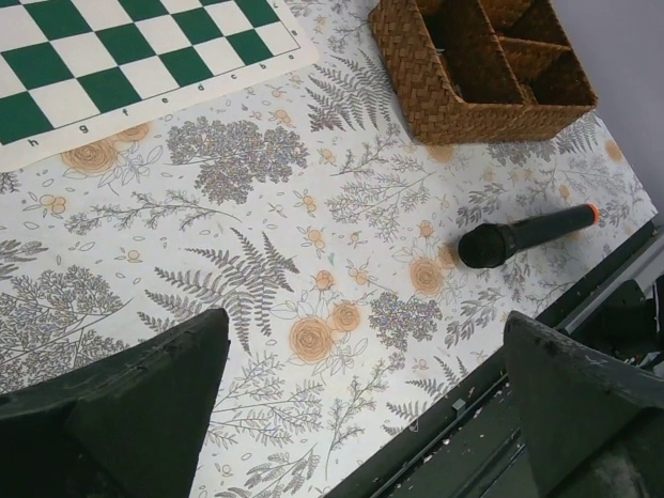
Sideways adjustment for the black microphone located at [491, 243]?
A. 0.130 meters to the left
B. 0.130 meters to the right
B

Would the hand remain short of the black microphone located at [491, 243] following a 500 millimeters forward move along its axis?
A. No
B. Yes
A

